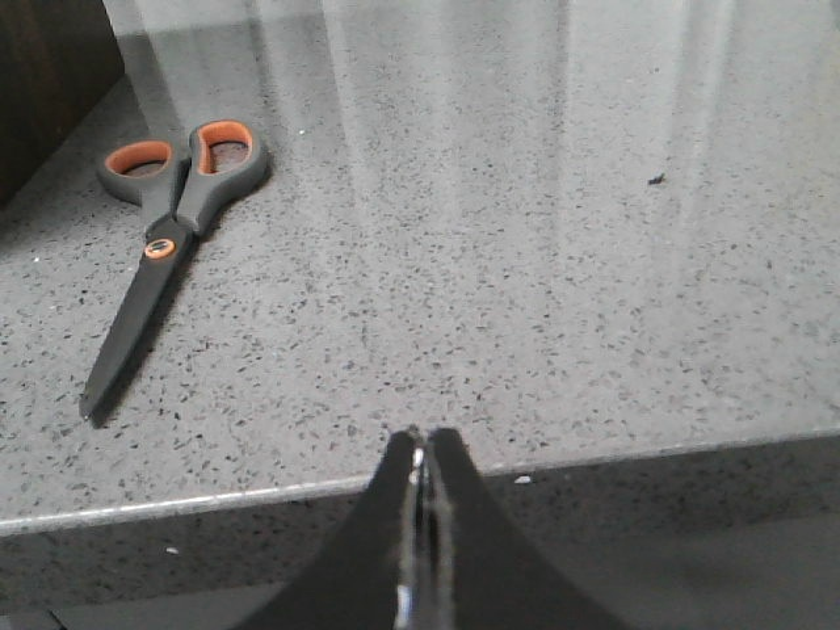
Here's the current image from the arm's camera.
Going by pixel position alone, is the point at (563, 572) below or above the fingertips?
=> below
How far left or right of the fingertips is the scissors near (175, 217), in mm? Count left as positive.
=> 101
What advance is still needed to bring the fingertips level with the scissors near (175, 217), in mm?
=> 165
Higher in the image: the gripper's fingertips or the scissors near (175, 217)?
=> the scissors near (175, 217)
